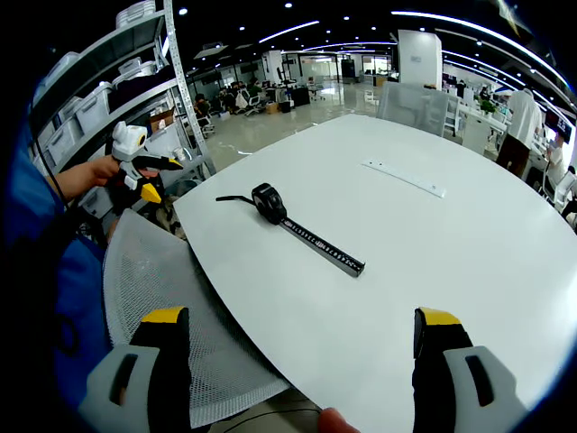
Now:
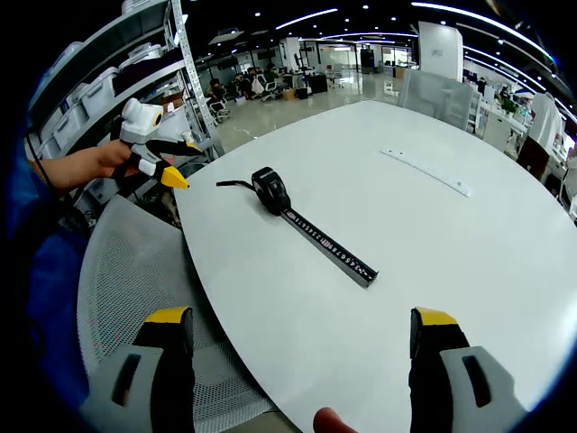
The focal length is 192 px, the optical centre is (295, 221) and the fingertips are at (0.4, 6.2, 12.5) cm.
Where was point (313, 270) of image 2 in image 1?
[311, 267]
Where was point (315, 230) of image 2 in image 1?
[309, 234]
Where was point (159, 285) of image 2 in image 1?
[173, 289]
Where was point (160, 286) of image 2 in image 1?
[174, 290]
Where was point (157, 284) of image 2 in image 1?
[171, 289]
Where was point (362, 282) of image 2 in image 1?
[353, 273]
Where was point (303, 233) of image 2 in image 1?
[300, 238]
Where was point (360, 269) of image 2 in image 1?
[350, 262]
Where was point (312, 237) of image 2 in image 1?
[308, 241]
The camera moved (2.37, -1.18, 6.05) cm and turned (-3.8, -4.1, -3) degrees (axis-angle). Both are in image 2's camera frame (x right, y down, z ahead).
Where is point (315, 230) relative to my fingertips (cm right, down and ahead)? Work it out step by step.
Same point in image 1: (309, 234)
Lens distortion: small
With the camera's turn undone = (309, 234) rotated by (3.8, 4.1, 3) degrees = (322, 222)
Shift in y = 222 - 230 = -8 px, too small to triangulate
Depth ~ 34.0 cm
Right of the camera = (x - centre x) * depth / focal length = (315 - 295) * 34.0 / 192 = 3.5 cm
Down from the camera = (y - centre y) * depth / focal length = (230 - 221) * 34.0 / 192 = 1.6 cm
Offset = (right, down, depth) - fingertips = (3.5, 1.6, 34.0) - (0.4, 6.2, 12.5) = (3.1, -4.6, 21.5) cm
Is that point where the fingertips would close? no
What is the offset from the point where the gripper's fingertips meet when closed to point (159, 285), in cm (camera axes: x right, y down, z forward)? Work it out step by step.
Same point in image 1: (173, 289)
Lens distortion: too large to triangulate
Depth ~ 25.1 cm
Right of the camera ~ -23.0 cm
Down from the camera ~ 10.7 cm
Offset = (right, down, depth) - fingertips = (-23.0, 10.7, 25.1) - (0.4, 6.2, 12.5) = (-23.4, 4.5, 12.6) cm
Is that point where the fingertips would close? no
